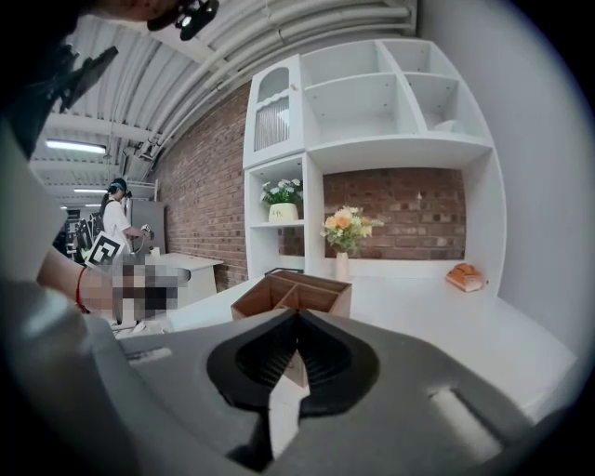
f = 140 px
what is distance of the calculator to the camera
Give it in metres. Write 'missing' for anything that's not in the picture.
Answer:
missing
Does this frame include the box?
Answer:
yes
